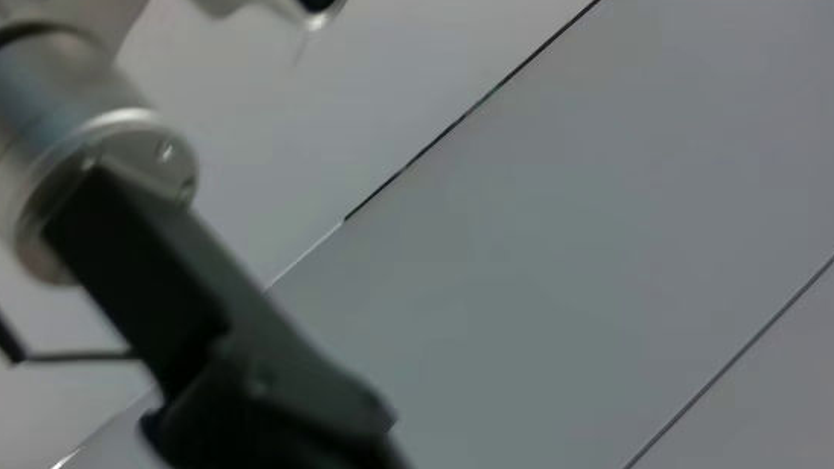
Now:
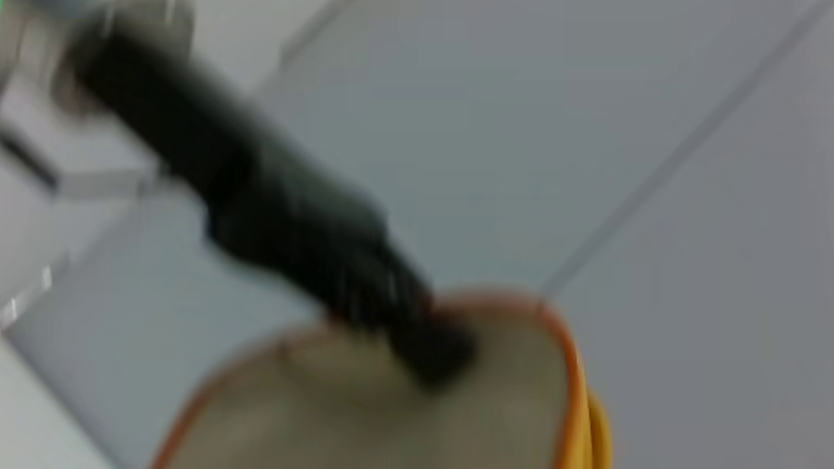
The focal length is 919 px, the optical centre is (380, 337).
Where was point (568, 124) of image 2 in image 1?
[628, 312]
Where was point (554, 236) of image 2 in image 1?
[614, 430]
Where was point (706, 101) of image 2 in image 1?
[779, 294]
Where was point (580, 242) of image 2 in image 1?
[644, 439]
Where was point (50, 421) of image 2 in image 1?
out of view
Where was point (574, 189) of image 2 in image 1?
[636, 380]
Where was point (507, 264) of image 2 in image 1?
[562, 458]
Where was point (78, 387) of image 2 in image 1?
out of view
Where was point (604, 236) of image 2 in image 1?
[671, 433]
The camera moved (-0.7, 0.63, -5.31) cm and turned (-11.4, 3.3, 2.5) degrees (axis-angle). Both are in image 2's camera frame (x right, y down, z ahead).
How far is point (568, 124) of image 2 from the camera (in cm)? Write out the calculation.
Match in image 1: (628, 312)
Lens distortion: small
Corrected for the turn = (628, 312) rotated by (11.4, -3.3, -2.5) degrees = (572, 117)
Parallax in y = 117 - 124 = -7 px, too small to triangulate
Depth by eye ≈ 74.1 cm
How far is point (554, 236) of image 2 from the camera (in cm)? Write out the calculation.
Match in image 1: (614, 430)
Lens distortion: small
Corrected for the turn = (614, 430) rotated by (11.4, -3.3, -2.5) degrees = (558, 237)
Parallax in x = 558 - 554 = 4 px, too small to triangulate
Depth by eye ≈ 69.3 cm
